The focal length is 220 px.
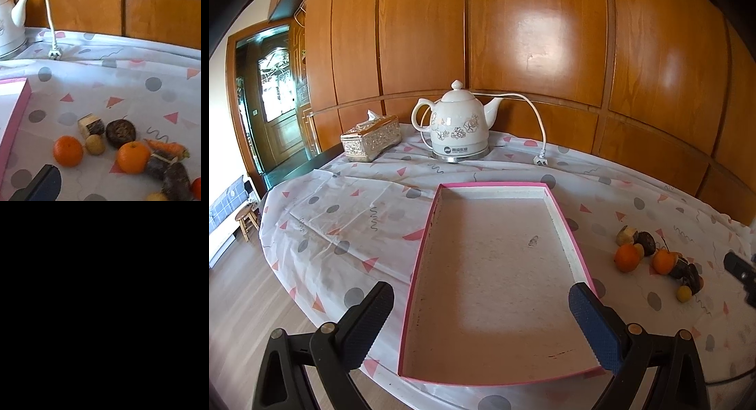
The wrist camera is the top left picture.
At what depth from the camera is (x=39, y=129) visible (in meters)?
0.326

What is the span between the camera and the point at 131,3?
1.564 ft

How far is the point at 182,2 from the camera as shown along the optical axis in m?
0.417

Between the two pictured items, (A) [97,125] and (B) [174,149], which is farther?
(A) [97,125]

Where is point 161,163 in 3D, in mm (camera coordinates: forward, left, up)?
(228, -67, -72)

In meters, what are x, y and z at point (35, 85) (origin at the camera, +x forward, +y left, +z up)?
(0.425, 0.134, 0.030)

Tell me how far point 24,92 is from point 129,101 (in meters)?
0.188

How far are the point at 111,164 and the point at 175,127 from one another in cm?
11.7

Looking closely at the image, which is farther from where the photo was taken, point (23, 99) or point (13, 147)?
point (23, 99)

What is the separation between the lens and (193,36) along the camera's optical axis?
0.449 m

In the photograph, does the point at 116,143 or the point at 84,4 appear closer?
the point at 116,143

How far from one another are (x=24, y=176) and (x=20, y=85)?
0.633 feet

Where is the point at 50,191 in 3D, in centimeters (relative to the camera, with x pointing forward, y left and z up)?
(9.9, 2.7, -4.4)

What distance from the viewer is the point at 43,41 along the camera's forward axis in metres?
0.600

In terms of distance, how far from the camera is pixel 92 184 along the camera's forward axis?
0.810ft

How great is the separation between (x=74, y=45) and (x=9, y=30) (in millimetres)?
188

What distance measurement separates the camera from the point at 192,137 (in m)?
0.293

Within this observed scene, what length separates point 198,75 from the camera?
36.4cm

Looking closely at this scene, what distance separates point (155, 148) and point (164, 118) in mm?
69

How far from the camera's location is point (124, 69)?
1.354 feet

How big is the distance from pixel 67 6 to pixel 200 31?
35.3cm

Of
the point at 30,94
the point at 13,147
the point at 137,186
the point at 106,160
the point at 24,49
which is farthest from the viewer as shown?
the point at 24,49

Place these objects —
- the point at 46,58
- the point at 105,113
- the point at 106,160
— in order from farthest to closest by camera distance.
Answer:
the point at 46,58 > the point at 105,113 > the point at 106,160
